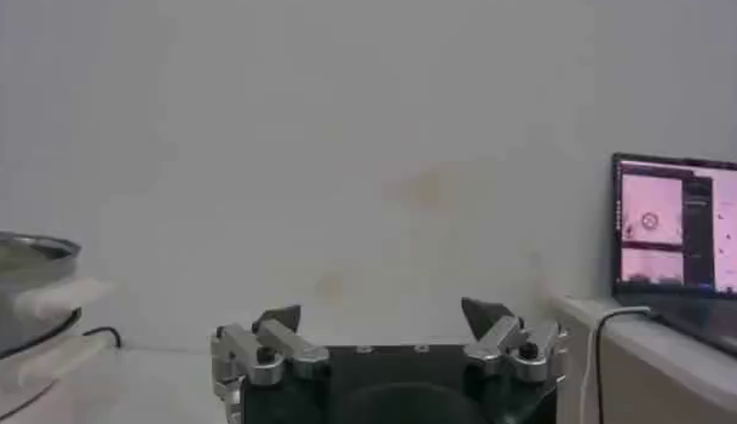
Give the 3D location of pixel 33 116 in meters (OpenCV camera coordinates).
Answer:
(-0.574, -0.162, 0.662)

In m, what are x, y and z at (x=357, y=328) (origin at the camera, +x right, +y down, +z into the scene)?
(-0.019, 0.205, 0.692)

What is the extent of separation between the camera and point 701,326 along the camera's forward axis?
51.0cm

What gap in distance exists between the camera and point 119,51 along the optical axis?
655 mm

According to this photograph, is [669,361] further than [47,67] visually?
No

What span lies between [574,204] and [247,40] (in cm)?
62.7

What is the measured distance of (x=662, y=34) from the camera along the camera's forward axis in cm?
68.6

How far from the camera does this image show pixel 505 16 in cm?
67.0

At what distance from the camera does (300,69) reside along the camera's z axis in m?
0.663

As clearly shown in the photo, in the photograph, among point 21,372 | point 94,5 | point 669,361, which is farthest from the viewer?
point 94,5

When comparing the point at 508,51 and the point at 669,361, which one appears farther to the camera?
the point at 508,51

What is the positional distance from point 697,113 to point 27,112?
45.94 inches

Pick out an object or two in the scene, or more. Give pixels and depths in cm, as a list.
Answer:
- laptop [683, 230]: 68.0 cm
- steamer [11, 259]: 47.3 cm

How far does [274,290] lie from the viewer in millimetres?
684

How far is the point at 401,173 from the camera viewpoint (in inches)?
26.66

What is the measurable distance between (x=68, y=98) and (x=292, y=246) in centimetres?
45.6

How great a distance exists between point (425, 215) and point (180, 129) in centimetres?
44.2

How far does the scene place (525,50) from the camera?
0.675 meters
